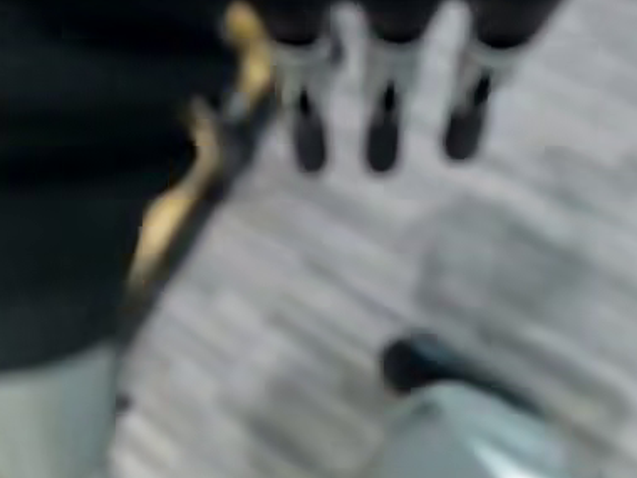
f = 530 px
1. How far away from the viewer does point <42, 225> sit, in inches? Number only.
5.3
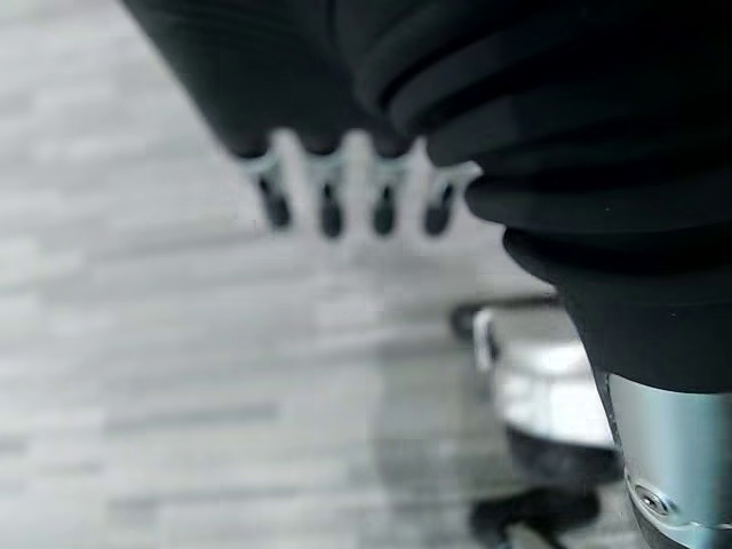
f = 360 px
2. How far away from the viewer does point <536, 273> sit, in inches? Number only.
5.0
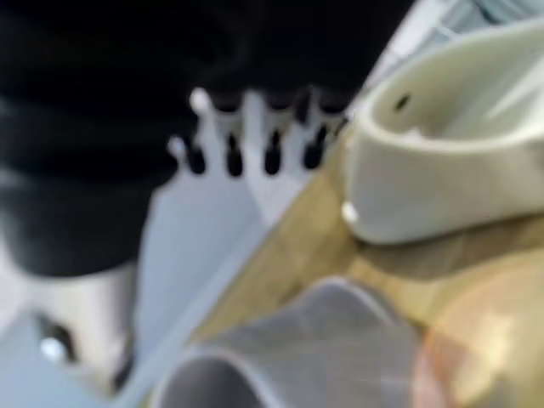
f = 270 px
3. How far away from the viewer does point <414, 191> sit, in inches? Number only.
6.4
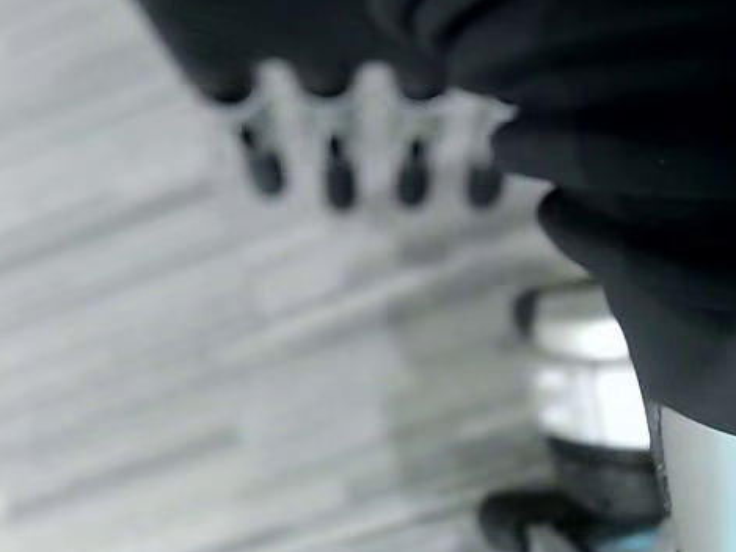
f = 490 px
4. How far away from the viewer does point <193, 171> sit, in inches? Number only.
23.8
